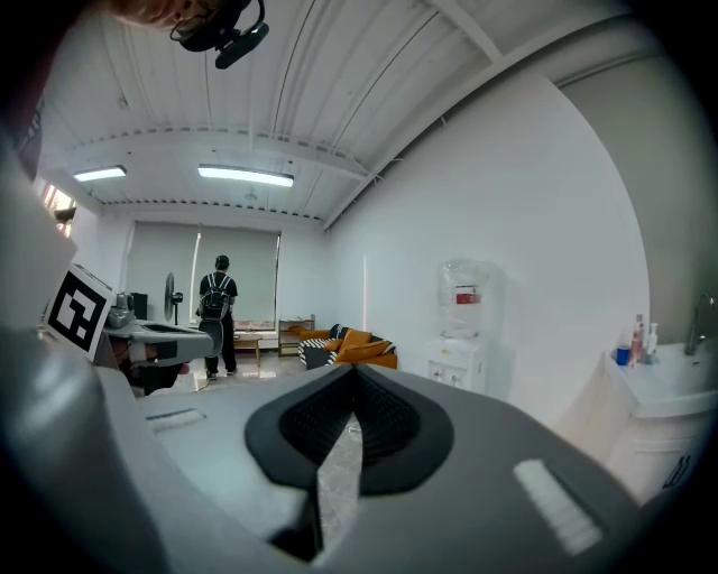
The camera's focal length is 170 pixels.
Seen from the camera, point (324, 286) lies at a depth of 12 ft.
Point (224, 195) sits 8 ft from the camera.
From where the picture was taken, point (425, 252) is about 5 ft away.
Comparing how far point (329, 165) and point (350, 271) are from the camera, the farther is point (350, 271).
